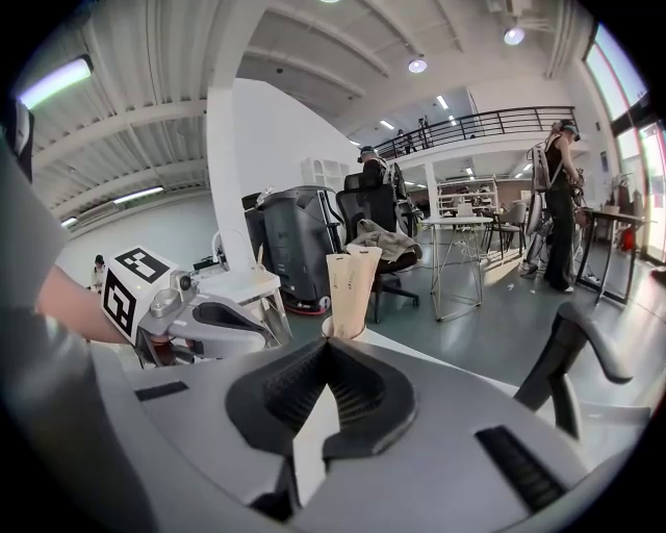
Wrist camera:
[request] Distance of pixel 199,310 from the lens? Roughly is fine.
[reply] Maybe 16 centimeters.
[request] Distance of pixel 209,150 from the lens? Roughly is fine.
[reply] Maybe 100 centimeters.
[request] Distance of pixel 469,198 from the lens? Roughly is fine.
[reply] Maybe 396 centimeters.
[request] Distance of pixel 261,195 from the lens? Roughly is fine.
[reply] Maybe 126 centimeters.
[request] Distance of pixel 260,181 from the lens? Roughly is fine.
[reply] Maybe 210 centimeters.
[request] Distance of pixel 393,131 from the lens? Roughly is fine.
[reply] Maybe 489 centimeters.
